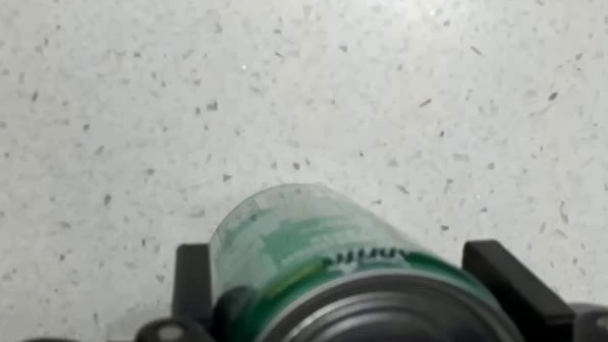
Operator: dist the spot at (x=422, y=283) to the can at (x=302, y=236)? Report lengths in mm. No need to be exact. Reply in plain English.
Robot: Best guess: 30 mm.
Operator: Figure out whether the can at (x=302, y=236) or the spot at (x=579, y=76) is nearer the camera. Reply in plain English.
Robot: It's the can at (x=302, y=236).
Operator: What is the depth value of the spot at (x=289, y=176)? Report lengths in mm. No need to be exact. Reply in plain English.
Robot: Approximately 230 mm.
